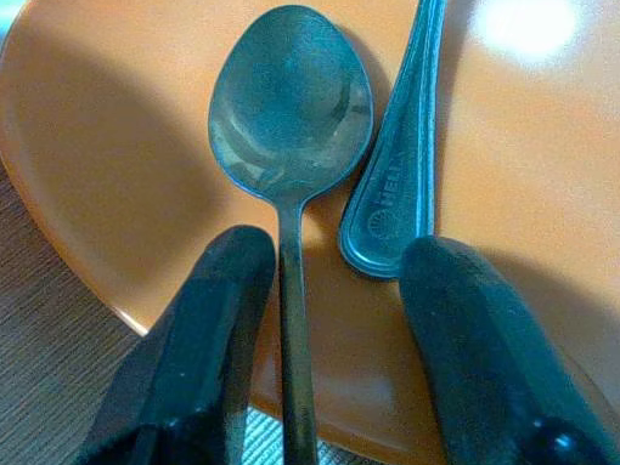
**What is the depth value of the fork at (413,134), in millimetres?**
122 mm

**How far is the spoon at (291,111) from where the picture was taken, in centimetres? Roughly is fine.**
13 cm

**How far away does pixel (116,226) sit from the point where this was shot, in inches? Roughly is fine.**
4 in

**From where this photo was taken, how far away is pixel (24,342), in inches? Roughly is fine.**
5 in

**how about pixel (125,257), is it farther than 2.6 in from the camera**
Yes

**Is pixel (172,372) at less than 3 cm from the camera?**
No

